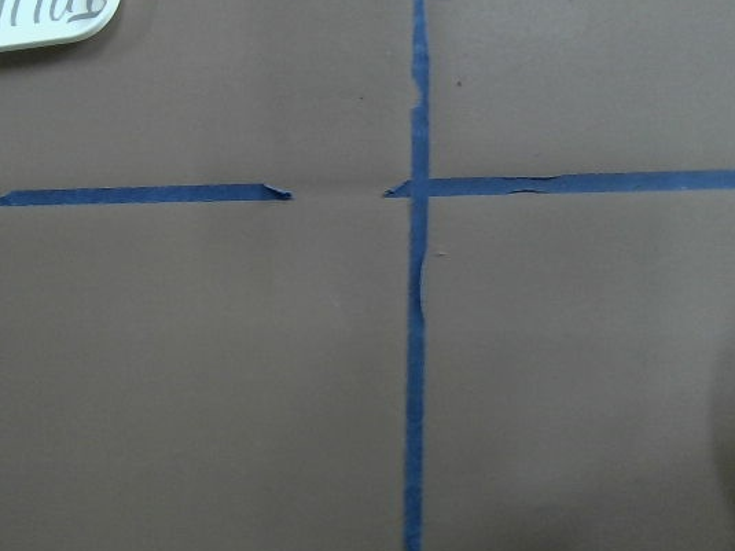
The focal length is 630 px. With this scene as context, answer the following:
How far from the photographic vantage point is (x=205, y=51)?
1.243 ft

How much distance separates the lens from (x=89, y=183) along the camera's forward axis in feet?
1.264

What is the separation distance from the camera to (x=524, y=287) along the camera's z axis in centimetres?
34.6

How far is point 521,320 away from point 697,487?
11.9 centimetres

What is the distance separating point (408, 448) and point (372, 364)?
1.95 inches

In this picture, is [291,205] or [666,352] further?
[291,205]

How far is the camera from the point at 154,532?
0.369 metres

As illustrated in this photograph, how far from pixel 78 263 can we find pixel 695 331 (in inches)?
13.83

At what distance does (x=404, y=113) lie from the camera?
1.180 ft

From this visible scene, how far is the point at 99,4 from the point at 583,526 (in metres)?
0.412

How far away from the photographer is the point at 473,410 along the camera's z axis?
1.138 ft

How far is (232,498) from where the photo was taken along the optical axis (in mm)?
364

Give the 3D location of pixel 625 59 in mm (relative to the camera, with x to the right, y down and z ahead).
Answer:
(138, -115, 344)

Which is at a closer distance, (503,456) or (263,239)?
(503,456)

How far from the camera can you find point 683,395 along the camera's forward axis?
0.332m

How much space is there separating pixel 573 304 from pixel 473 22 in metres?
0.165

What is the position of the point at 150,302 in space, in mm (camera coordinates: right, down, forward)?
(-130, 16, 376)

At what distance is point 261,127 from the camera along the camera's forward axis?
1.220 feet

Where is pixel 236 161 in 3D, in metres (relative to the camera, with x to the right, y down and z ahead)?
(-0.077, -0.068, 0.373)

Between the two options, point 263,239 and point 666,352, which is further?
point 263,239

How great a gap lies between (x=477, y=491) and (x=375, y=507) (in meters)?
0.056
